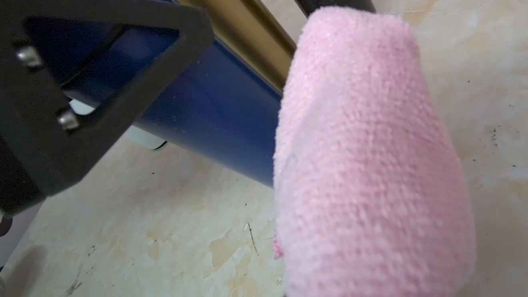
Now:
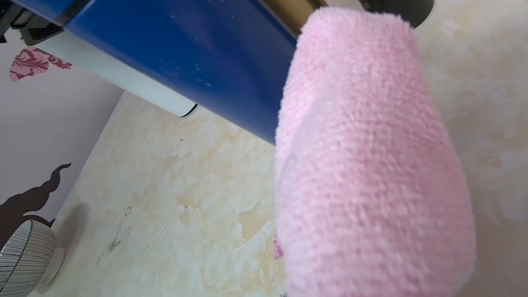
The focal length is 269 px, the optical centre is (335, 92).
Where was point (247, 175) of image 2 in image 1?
[219, 204]
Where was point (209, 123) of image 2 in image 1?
[182, 155]
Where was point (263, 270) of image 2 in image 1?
[232, 296]
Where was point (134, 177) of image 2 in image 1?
[99, 213]
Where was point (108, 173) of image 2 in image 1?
[70, 212]
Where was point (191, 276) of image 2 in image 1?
out of view
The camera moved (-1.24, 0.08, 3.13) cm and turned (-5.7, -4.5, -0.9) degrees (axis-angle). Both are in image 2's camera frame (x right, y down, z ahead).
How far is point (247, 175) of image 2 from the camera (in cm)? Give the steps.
In image 1: (219, 204)
Lens distortion: small, but non-square pixels can throw off triangulation
Depth ≈ 30.0 cm
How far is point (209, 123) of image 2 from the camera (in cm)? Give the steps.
In image 1: (182, 155)
Lens distortion: small
Without the rotation = (182, 155) rotated by (5.7, 4.5, 0.9) degrees = (210, 123)
Parallax in x = 210 − 209 = 1 px, too small to triangulate
Depth ≈ 39.7 cm
